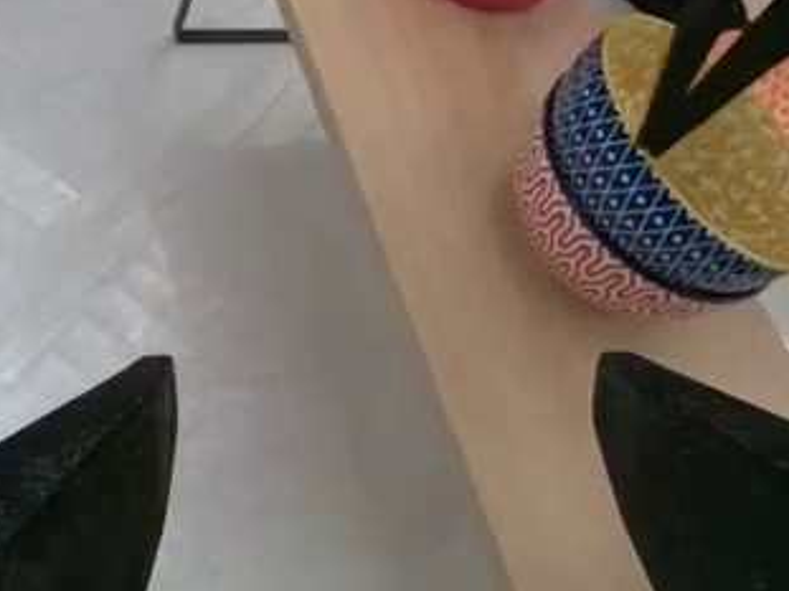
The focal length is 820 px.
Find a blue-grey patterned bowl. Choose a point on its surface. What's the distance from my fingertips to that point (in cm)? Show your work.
Where the fingertips would meet: at (388, 393), depth ≈ 11.0 cm
Blue-grey patterned bowl: at (635, 214), depth ≈ 29.8 cm
Ahead = object depth − fingertip depth = 29.8 − 11.0 = 18.8 cm
Right of the fingertips ≈ 10.8 cm
Down from the fingertips ≈ -3.2 cm
Distance = √(ahead² + right² + down²) = √(18.8² + 10.8² + (-3.2)²) = 21.9 cm
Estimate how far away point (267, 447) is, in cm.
43.5
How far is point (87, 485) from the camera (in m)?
0.07
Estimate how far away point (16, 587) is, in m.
0.06
